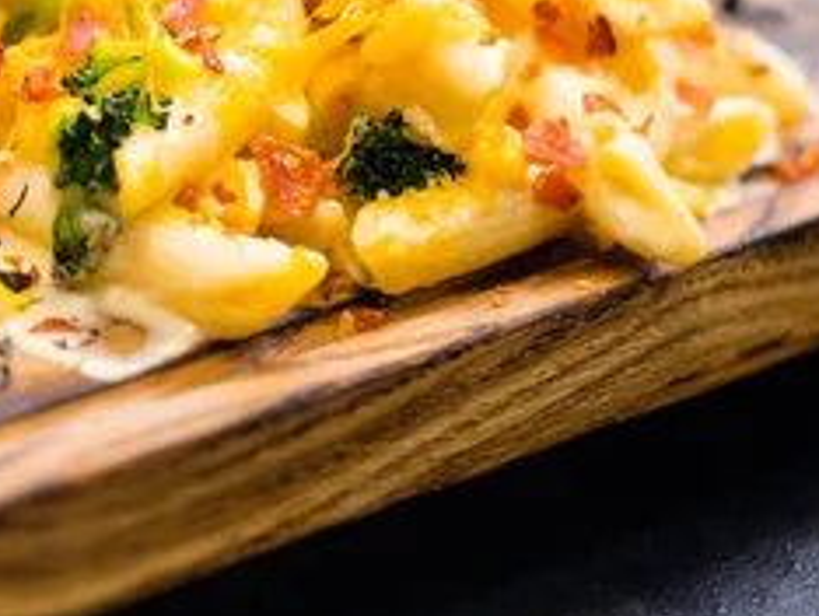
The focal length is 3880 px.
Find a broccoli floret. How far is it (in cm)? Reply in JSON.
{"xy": [92, 176], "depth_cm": 61.1}
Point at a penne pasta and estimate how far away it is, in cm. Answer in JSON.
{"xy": [253, 64], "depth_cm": 62.4}
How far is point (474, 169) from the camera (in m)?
0.621
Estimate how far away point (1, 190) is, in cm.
62.3
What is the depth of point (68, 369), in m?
0.593
